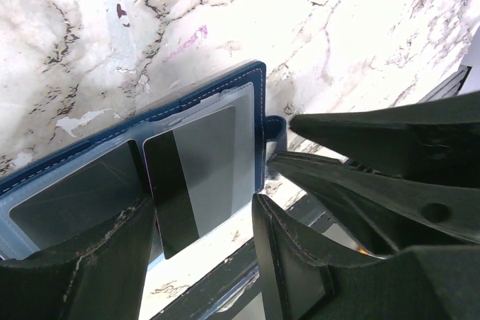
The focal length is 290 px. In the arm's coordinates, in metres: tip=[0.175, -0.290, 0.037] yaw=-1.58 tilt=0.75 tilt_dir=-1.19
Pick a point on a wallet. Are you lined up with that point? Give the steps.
Wallet: at (167, 129)
Going straight down, the gripper lands at: (187, 185)
Gap right in the image ≈ -0.007 m
Gap up in the image ≈ 0.036 m
Image right, in the arm's axes = (cos(yaw), sin(yaw)) = (cos(-1.58), sin(-1.58)) = (-0.009, -1.000)
Image up, in the arm's axes = (-sin(yaw), cos(yaw)) = (1.000, -0.009)
Move = gap right × image right + gap up × image up = -0.007 × (-0.009, -1.000) + 0.036 × (1.000, -0.009) = (0.036, 0.007) m
Target = tip + move = (0.175, -0.290) + (0.036, 0.007) = (0.211, -0.283) m
Length of the move = √(0.036² + 0.007²) = 0.037 m
Lined up (within 0.02 m)? 0.037 ≥ 0.02, so no
